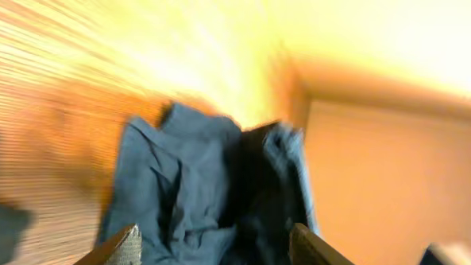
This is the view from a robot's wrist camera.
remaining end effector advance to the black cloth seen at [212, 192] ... 21 centimeters.
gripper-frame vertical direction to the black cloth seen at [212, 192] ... Down.
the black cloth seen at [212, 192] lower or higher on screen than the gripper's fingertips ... Higher.
